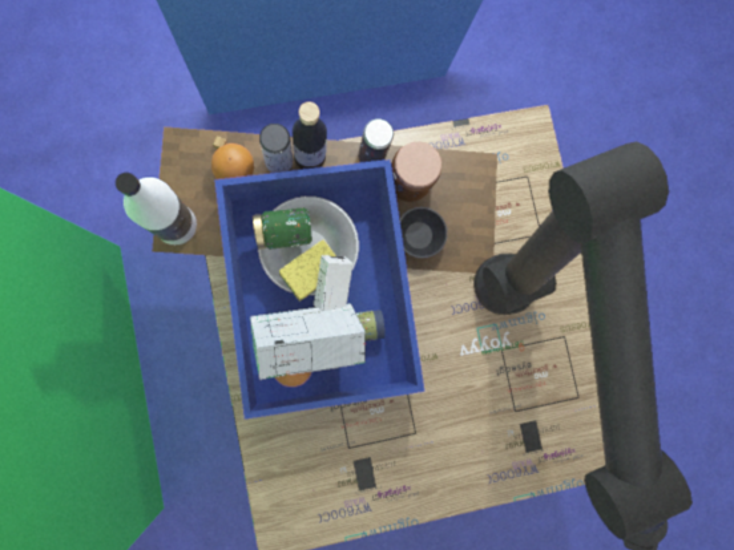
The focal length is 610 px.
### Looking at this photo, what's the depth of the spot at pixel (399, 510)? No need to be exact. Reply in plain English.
Looking through the camera, the spot at pixel (399, 510) is about 43 inches away.

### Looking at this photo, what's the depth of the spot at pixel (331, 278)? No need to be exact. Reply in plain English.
Looking through the camera, the spot at pixel (331, 278) is about 39 inches away.

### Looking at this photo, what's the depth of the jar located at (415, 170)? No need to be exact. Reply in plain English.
Looking through the camera, the jar located at (415, 170) is about 42 inches away.

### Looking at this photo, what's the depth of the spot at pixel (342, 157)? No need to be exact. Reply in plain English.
Looking through the camera, the spot at pixel (342, 157) is about 46 inches away.

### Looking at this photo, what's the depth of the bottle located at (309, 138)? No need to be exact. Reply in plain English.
Looking through the camera, the bottle located at (309, 138) is about 39 inches away.

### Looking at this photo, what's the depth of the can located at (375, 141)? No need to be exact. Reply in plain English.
Looking through the camera, the can located at (375, 141) is about 41 inches away.

